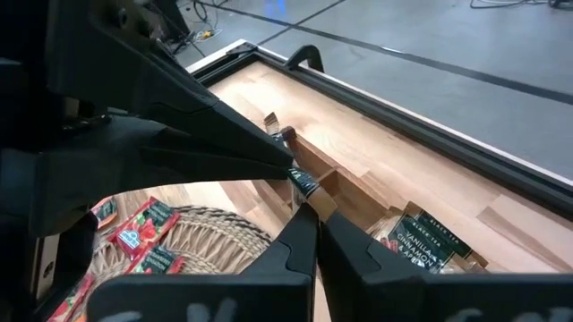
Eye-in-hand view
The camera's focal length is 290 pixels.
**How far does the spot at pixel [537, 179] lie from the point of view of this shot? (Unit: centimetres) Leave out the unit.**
26.9

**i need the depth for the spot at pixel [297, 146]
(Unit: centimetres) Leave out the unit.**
35.4

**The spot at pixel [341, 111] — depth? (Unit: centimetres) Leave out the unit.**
44.9

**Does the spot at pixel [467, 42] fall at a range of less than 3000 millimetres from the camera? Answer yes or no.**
Yes

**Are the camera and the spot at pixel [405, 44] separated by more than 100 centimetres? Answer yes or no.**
Yes

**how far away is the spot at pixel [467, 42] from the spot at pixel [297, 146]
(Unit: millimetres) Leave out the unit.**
2259

